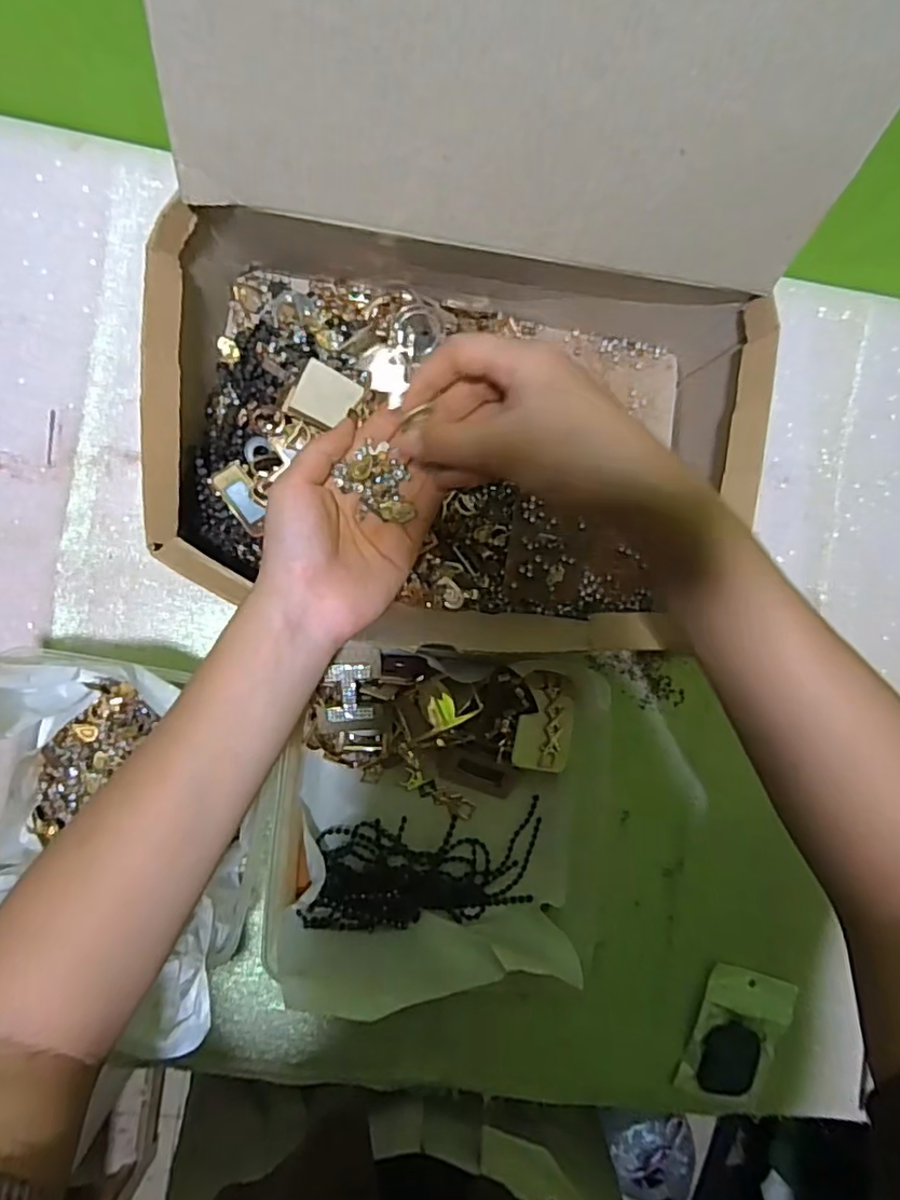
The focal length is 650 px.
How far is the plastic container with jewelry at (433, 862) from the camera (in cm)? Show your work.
Opposite edges: (431, 651), (428, 1002)
True size ≈ 22.0 cm
Size in the image = √((431 − 428)² + (1002 − 651)²) = 351 px
Depth = focal length × true size ÷ size in the image = 650 × 22.0 ÷ 351 = 40.7 cm
